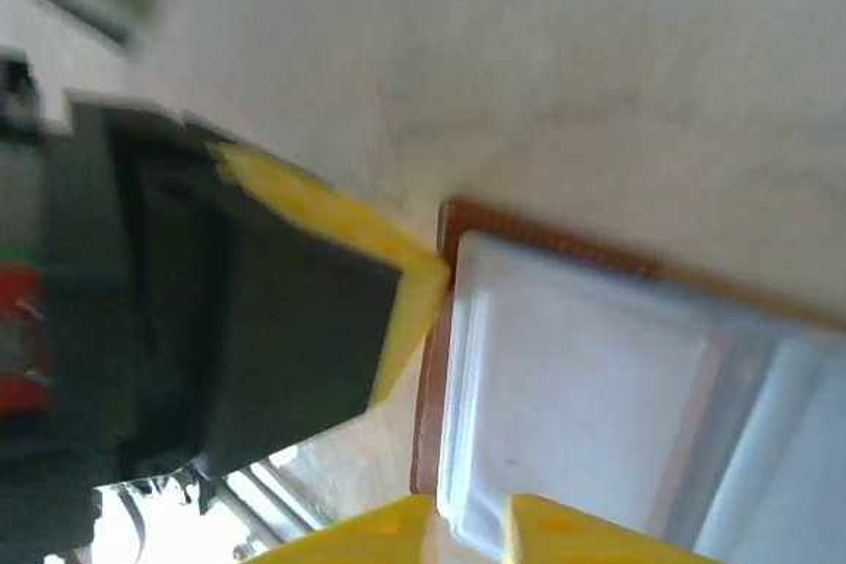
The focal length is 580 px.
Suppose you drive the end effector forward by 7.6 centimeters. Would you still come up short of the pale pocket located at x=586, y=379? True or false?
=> False.
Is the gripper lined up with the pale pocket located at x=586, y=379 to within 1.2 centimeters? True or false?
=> False.
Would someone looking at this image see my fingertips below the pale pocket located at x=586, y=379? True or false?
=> True.
